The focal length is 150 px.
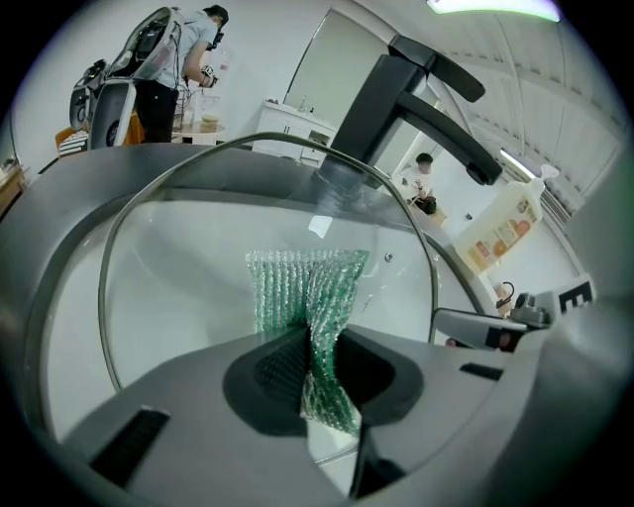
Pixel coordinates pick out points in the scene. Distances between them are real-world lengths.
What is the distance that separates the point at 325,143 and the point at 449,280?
7.228 ft

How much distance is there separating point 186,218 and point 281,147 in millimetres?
2053

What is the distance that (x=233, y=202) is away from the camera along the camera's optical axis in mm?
99

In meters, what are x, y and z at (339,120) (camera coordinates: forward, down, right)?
(1.913, -2.099, 0.340)

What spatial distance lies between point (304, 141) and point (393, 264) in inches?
9.06

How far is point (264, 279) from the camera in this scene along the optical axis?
94mm

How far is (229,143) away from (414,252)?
0.972 feet

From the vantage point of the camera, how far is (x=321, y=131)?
5.290 ft

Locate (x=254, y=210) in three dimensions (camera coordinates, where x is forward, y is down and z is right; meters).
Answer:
(0.109, -0.032, -0.050)

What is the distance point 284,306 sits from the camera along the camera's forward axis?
3.63 inches

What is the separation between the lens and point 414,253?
0.800 ft

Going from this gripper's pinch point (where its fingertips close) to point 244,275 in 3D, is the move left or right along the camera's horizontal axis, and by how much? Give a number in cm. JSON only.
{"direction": "left", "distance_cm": 7.9}

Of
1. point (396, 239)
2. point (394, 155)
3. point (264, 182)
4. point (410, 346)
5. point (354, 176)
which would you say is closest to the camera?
point (410, 346)

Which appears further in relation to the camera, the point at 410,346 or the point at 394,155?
the point at 394,155

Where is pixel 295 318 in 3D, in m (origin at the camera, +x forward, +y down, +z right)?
(0.095, 0.045, -0.015)

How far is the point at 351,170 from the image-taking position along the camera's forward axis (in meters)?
0.142

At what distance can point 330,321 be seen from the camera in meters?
0.093

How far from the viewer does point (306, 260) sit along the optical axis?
0.096 meters

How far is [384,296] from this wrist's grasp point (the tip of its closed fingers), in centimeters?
19.6

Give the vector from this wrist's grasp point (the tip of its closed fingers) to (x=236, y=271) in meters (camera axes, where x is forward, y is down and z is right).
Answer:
(0.019, -0.034, -0.084)

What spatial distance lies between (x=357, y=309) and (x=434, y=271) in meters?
0.136

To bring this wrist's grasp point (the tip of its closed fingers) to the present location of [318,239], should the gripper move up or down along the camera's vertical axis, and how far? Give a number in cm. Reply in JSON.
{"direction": "up", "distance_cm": 6.6}

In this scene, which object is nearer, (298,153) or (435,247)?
(435,247)

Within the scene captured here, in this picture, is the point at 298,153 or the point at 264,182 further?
the point at 298,153

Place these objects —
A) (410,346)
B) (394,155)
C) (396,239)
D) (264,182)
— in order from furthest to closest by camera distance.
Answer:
(394,155) > (396,239) > (264,182) > (410,346)

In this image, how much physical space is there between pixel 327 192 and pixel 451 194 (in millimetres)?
4628

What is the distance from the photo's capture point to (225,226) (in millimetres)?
105
